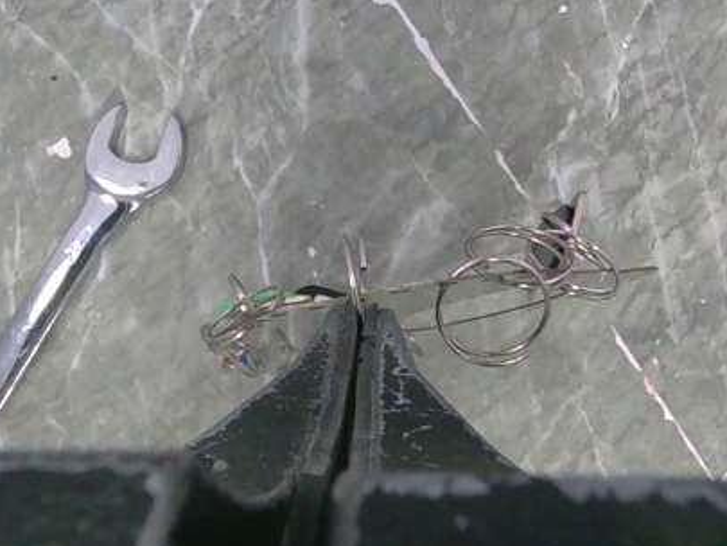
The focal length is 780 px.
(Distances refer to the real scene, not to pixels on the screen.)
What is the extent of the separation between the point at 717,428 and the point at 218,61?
0.970 ft

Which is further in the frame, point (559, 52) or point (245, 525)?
point (559, 52)

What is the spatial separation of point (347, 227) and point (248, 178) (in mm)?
54

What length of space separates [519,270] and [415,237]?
0.05m

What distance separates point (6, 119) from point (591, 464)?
1.078ft

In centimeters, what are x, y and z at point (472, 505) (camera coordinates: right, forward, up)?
(0.5, 3.3, -1.0)

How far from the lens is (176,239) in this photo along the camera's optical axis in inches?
14.87

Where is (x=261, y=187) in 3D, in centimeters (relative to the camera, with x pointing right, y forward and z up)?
(-4.9, 37.8, 4.2)

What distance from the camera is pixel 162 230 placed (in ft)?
1.24

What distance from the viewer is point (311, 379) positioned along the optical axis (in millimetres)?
106

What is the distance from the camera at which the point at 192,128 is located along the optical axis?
0.38 metres

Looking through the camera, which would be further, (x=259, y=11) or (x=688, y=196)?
(x=259, y=11)

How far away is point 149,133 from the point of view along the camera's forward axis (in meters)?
0.38

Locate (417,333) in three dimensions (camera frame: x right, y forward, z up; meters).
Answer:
(0.026, 0.365, -0.028)

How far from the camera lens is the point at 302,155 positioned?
0.38 m

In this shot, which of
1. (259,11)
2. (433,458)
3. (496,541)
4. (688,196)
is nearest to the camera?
(496,541)

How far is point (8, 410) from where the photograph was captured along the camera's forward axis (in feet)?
1.23

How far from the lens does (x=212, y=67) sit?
386mm

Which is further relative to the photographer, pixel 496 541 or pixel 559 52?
pixel 559 52

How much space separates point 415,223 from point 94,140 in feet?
0.53

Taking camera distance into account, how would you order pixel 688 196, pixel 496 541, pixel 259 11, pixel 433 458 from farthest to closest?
pixel 259 11
pixel 688 196
pixel 433 458
pixel 496 541

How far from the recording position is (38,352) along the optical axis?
37.5 cm

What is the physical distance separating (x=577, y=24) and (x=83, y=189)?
257mm
